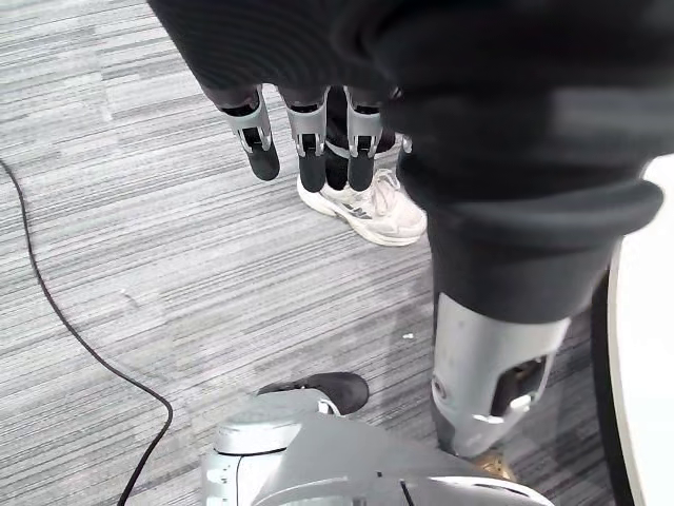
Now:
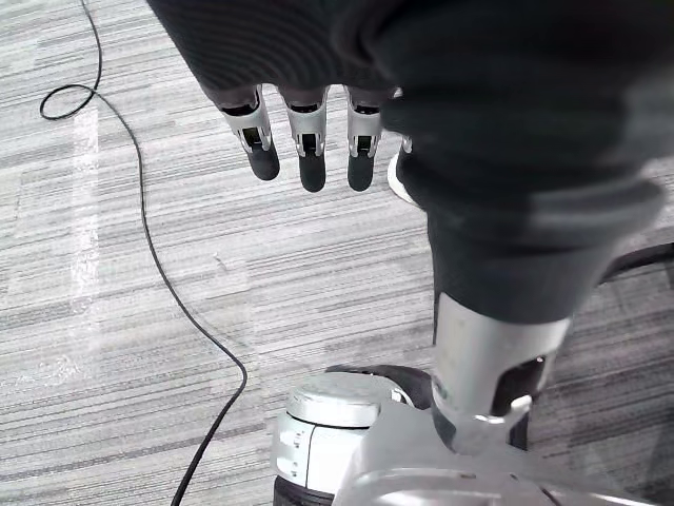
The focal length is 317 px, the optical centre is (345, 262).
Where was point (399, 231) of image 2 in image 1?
[316, 241]
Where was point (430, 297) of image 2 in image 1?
[351, 301]
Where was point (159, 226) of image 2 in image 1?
[53, 268]
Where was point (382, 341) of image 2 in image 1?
[312, 351]
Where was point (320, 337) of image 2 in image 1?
[249, 360]
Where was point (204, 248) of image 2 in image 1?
[109, 285]
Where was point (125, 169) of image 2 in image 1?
[5, 210]
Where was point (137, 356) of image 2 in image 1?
[44, 417]
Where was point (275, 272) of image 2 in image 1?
[193, 300]
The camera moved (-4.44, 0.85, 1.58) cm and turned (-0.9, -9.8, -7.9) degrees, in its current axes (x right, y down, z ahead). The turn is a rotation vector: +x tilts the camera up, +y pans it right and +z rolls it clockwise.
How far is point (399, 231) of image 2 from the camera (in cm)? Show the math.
Same point in image 1: (316, 241)
Lens distortion: small
With the camera's turn undone = (316, 241) rotated by (0.9, 9.8, 7.9) degrees = (374, 236)
Parallax in x = 374 − 399 = -25 px
Pixels from centre = 374 − 345 = 29 px
Depth = (focal length × move right − pixels from centre × move ahead) / parallax = (317 × (-4.44) − 29 × 1.58) / (-25) = (-1407.48 − 45.82) / (-25) = -1453.3 / (-25) = 58.1 cm
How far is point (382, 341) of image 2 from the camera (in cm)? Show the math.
Same point in image 1: (312, 351)
Lens distortion: small
With the camera's turn undone = (312, 351) rotated by (0.9, 9.8, 7.9) degrees = (355, 344)
Parallax in x = 355 − 382 = -27 px
Pixels from centre = 355 − 345 = 10 px
Depth = (focal length × move right − pixels from centre × move ahead) / parallax = (317 × (-4.44) − 10 × 1.58) / (-27) = (-1407.48 − 15.8) / (-27) = -1423.28 / (-27) = 52.7 cm
